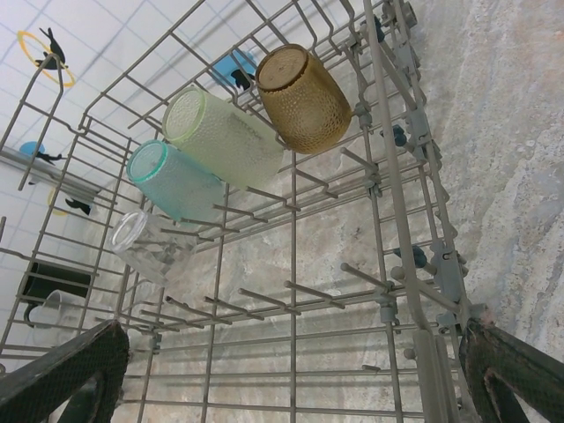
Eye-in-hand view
How far laterally do the gripper fingers have to travel to be aligned with the dish rack at [218, 343]? Answer in m. Tell me briefly.
From here, 0.083 m left.
How far are the pincers' tips from the amber tumbler at [306, 105]? Answer in m. Answer in a sentence.
I'd put it at 0.233 m.
What about the teal tumbler at [179, 185], within 0.8 m of the jaw tips?
Yes.
With 0.1 m more along my pointing direction, would I still be short of the dish rack at [218, 343]?
Yes.
